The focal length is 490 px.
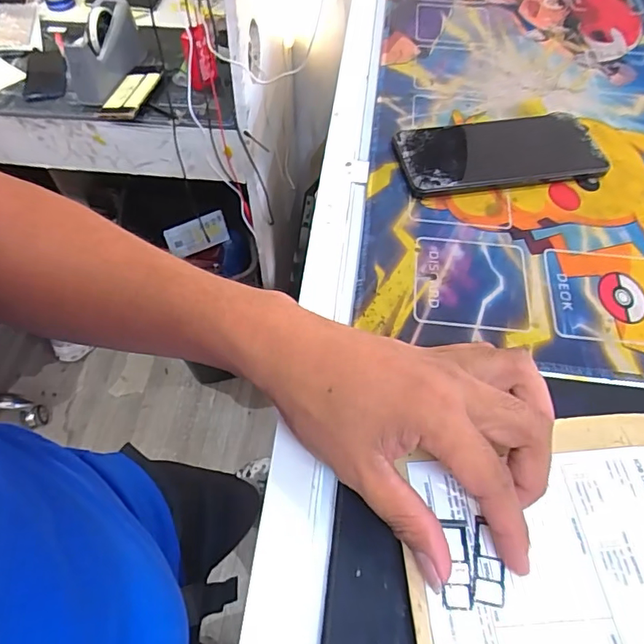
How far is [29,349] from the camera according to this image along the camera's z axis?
1.467m

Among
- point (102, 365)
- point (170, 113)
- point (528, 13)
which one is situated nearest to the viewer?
point (528, 13)

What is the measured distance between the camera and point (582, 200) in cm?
37.6

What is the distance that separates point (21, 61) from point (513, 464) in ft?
3.804

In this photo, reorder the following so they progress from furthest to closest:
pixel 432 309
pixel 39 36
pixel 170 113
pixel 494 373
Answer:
pixel 39 36 > pixel 170 113 > pixel 432 309 > pixel 494 373

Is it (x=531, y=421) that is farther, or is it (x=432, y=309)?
(x=432, y=309)

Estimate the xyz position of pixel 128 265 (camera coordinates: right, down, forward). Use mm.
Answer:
(-109, -32, 276)

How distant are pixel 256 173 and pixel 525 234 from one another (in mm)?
699

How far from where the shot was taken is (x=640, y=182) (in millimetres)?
383

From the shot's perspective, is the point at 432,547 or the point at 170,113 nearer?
the point at 432,547

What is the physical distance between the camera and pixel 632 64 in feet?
1.536

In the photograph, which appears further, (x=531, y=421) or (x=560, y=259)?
(x=560, y=259)

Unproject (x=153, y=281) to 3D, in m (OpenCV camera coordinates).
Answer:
(-0.093, -0.022, 0.271)

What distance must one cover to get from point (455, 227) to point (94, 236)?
0.808 ft

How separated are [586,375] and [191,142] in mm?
808

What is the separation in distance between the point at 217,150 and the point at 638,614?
0.889 m

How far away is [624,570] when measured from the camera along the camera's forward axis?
23.3 cm

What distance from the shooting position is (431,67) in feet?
1.547

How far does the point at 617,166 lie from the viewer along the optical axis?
15.47 inches

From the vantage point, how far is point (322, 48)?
1.230 m

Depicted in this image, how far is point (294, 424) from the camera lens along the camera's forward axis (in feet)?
0.806

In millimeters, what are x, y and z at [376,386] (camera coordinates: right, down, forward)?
(25, 30, 226)

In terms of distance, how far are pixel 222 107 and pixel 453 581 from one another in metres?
0.892
